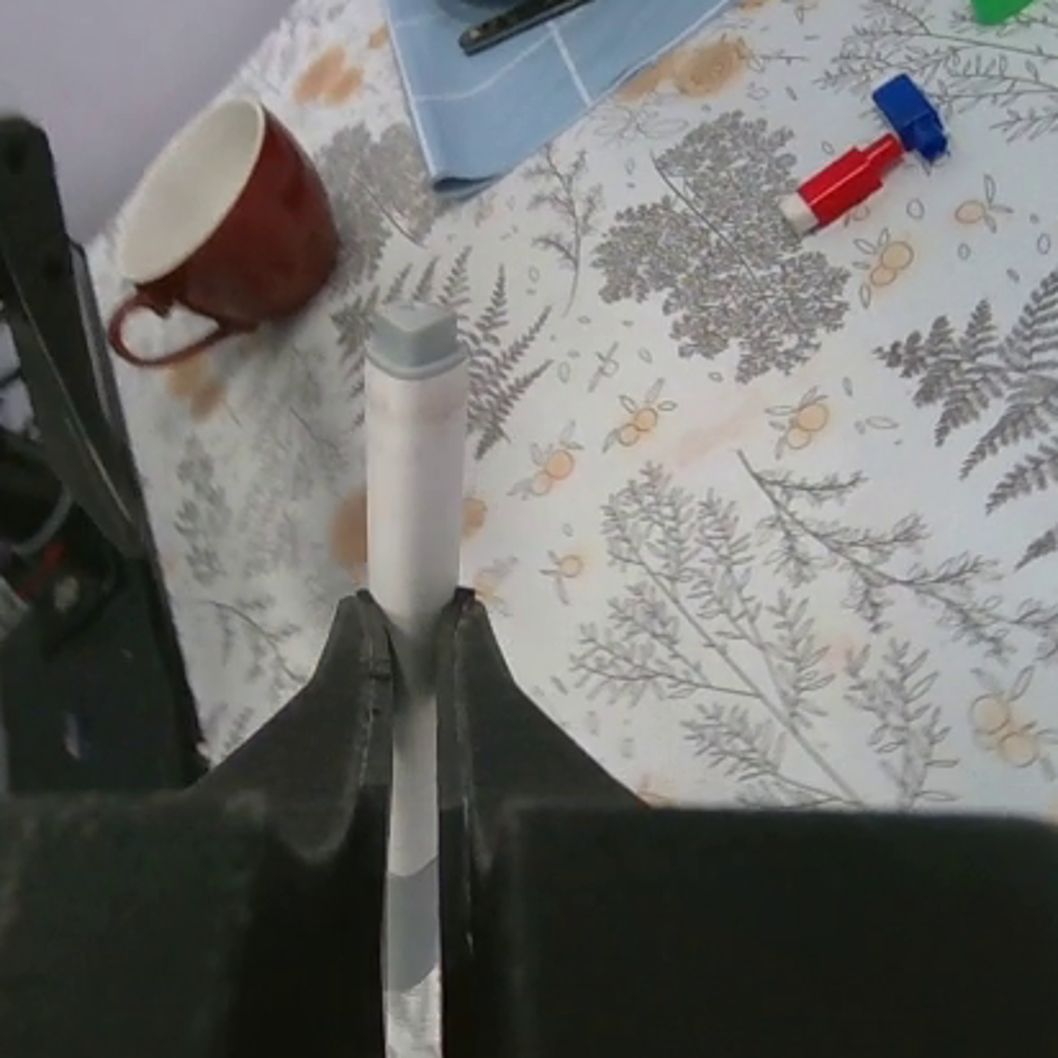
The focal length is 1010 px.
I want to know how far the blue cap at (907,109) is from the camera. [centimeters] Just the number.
32.7
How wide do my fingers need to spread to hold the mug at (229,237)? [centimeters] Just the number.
11.2
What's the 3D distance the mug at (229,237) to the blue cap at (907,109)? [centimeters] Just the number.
28.9
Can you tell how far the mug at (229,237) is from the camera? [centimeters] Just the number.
47.2
